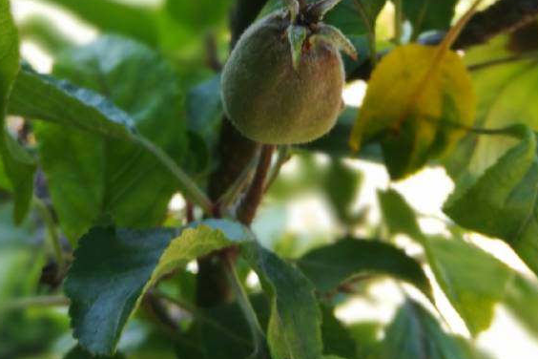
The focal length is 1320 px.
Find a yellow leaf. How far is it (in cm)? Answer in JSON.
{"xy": [415, 106], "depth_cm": 33.4}
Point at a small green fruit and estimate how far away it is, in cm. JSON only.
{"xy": [286, 72], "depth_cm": 28.8}
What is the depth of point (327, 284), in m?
0.351
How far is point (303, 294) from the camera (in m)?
0.310
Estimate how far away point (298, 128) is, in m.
0.296
